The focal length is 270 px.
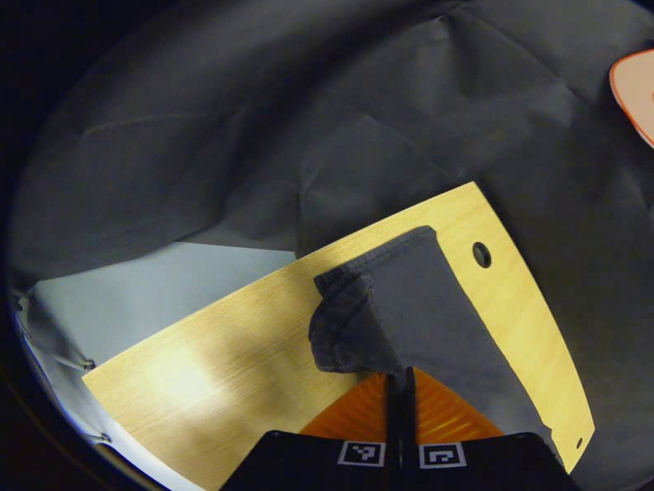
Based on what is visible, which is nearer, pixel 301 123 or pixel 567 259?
pixel 567 259

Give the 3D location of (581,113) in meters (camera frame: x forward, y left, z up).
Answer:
(0.236, -0.403, 0.281)

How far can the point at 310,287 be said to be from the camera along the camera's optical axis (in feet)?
0.920

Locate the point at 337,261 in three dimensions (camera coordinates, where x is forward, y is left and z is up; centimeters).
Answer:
(30.6, -1.2, -2.1)

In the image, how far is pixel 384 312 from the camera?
0.287 m

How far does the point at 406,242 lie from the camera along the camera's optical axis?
34.3cm

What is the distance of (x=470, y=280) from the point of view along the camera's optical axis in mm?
380

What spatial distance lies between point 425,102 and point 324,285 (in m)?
0.487

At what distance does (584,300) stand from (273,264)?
101.3 cm

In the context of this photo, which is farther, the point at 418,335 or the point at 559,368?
the point at 559,368

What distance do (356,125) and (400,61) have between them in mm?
200

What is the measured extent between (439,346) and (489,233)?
0.302 meters

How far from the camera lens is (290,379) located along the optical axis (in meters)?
0.228

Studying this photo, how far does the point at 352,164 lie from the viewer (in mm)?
624

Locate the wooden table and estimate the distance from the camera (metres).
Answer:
(221, 369), 0.211 metres

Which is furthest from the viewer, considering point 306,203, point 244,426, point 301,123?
point 306,203

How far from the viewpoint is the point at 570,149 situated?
28.9 centimetres

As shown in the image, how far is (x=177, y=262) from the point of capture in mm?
901
